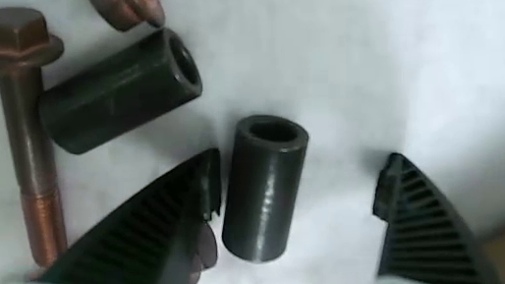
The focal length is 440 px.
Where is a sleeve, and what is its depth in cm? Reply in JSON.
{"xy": [263, 189], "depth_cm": 10.4}
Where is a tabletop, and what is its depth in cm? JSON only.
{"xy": [430, 11], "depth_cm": 10.1}
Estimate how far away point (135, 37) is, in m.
0.104
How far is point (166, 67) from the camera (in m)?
0.090
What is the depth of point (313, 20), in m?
0.102
